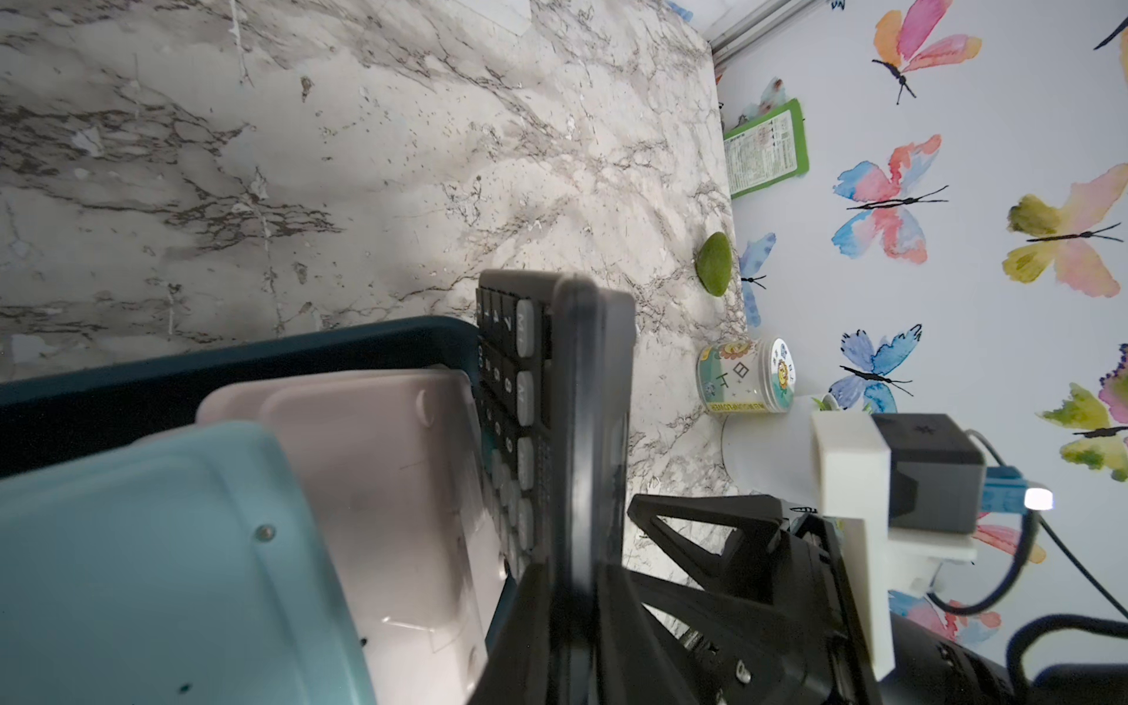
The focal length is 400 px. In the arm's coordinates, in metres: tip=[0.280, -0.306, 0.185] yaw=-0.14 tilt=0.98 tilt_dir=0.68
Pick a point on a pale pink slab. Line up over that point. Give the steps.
Pale pink slab: pixel (366, 457)
Where the gripper would land: (345, 503)
Error right in the picture: about -0.029 m (measured parallel to the ground, though from here the point appears right of the landing spot)
Error up in the picture: about 0.026 m
Picture right, in the arm's axes = (cos(yaw), sin(yaw)) = (cos(-0.14), sin(-0.14)) = (0.990, -0.140)
Picture up, in the arm's axes = (-sin(yaw), cos(yaw)) = (0.140, 0.990)
Move = error right * picture right + error up * picture up = -0.029 * (0.990, -0.140) + 0.026 * (0.140, 0.990) = (-0.025, 0.030) m
Goal = tip + move = (0.280, -0.306) + (-0.025, 0.030) = (0.255, -0.276) m
Distance to move = sqrt((-0.025)^2 + 0.030^2) = 0.039 m
Already lined up (within 0.02 m)? 0.039 >= 0.02, so no
